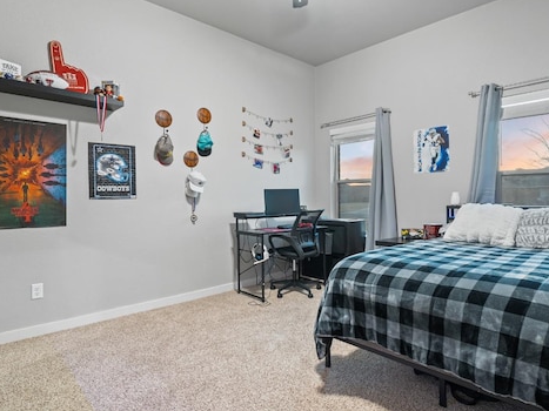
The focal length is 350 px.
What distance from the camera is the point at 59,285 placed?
290 cm

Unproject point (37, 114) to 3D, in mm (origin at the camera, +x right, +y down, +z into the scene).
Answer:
(-1832, -706, 2811)

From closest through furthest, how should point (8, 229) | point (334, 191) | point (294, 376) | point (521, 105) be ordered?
point (294, 376)
point (8, 229)
point (521, 105)
point (334, 191)

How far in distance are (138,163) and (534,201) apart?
3.65m

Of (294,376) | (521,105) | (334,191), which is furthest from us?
(334,191)

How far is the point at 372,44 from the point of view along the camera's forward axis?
422cm

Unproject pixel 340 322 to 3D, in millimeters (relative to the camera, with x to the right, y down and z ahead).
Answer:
(366, 645, 1932)

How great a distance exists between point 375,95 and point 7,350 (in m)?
4.25

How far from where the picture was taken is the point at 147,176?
11.1 ft

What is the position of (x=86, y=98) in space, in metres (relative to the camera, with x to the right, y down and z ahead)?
(-1.48, -0.85, 2.86)

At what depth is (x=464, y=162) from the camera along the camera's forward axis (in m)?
3.51

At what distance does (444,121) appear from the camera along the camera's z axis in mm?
3645

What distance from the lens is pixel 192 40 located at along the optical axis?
12.2 ft

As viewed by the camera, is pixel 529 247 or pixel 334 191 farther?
pixel 334 191

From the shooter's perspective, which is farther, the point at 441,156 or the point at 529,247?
the point at 441,156

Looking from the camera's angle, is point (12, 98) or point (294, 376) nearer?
point (294, 376)

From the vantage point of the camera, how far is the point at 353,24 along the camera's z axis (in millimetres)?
3720

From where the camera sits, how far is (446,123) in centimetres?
364

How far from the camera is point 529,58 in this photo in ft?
10.1

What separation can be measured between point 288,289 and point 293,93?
2.55 m

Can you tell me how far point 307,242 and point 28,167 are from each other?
101 inches

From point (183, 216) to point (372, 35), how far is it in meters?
2.92

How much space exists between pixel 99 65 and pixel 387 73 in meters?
3.04
